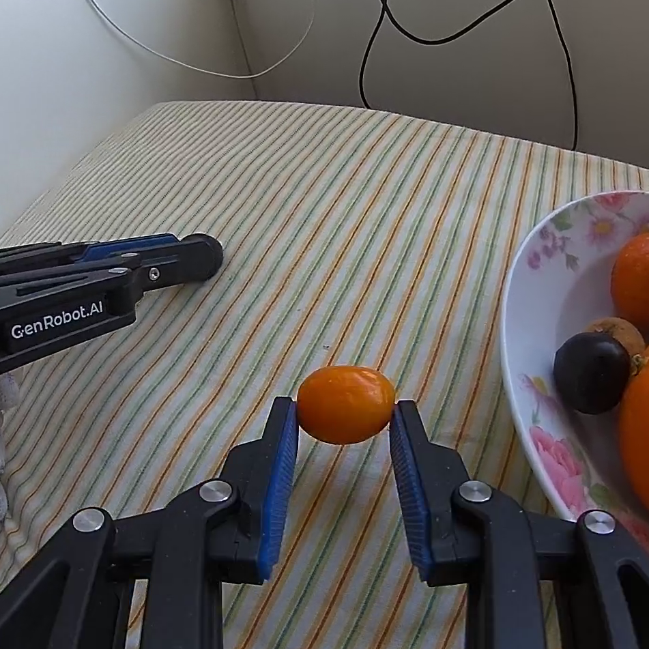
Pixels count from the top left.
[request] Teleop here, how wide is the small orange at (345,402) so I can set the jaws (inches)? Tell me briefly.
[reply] About 1.1 inches across.
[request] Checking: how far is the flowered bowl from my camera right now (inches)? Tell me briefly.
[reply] About 5.7 inches.
